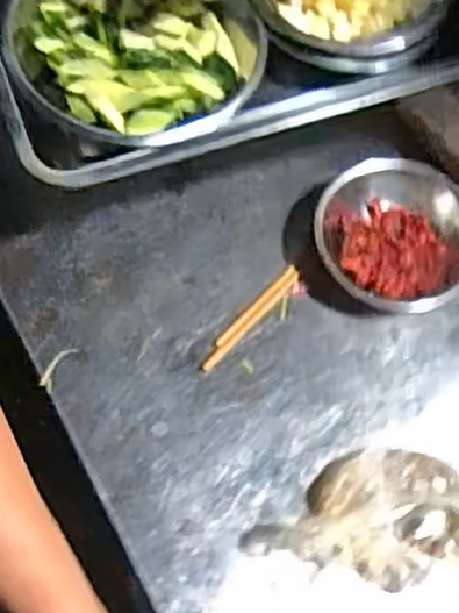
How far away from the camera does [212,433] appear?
650 millimetres

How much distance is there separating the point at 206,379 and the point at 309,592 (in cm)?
20.1

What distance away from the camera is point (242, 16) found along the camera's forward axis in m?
0.695

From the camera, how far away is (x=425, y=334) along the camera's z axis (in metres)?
0.696

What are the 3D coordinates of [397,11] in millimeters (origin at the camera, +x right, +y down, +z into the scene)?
(142, -247, 691)

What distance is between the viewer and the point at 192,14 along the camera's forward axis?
659mm

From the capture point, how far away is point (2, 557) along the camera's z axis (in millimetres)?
426

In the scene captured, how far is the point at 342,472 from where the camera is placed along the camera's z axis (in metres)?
0.620

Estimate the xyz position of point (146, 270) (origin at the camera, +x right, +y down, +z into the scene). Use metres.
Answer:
(-0.076, -0.032, 0.713)

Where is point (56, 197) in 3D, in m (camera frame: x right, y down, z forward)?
(-0.167, -0.104, 0.750)

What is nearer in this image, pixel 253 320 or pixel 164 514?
pixel 164 514

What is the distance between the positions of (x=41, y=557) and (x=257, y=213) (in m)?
0.406

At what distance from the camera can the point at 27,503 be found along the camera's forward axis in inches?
17.22

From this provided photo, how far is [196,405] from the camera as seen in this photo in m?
0.661

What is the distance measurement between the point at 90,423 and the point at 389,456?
25.6 centimetres

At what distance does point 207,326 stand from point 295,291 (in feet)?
0.290

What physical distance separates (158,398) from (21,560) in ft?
0.821

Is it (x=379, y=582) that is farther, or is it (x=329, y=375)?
(x=329, y=375)

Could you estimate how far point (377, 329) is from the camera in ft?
2.273

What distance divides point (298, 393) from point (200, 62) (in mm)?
286

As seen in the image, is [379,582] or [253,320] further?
[253,320]
